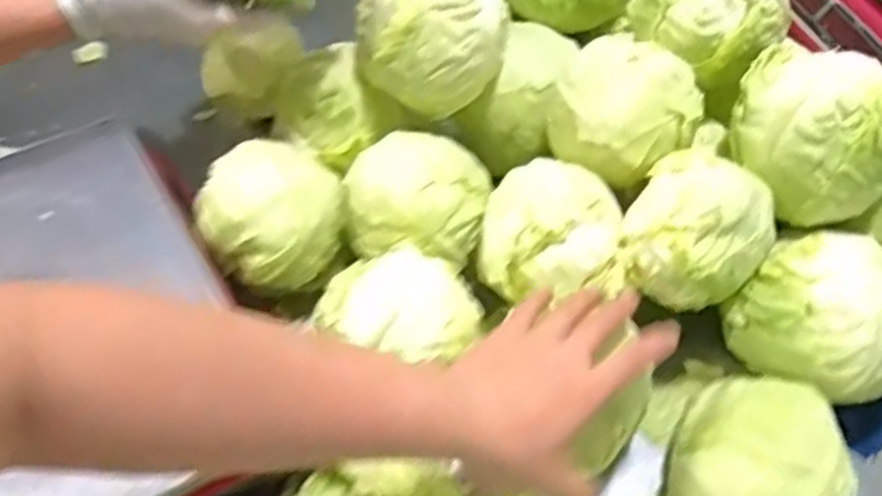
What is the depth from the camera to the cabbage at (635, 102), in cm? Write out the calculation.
Edge pixels: (660, 46), (592, 171)
Real size parallel to the image plane ≈ 10.8 cm
Size in the image = √((660 − 592)² + (171 − 46)²) = 142 px
Focal length ≈ 780 px
Depth = focal length × real size / size in the image = 780 × 10.8 / 142 = 59.3 cm
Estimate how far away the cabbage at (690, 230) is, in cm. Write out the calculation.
Edge pixels: (699, 147), (699, 310)
Real size parallel to the image plane ≈ 11.4 cm
Size in the image = 310 − 147 = 163 px
Depth = focal length × real size / size in the image = 780 × 11.4 / 163 = 54.6 cm
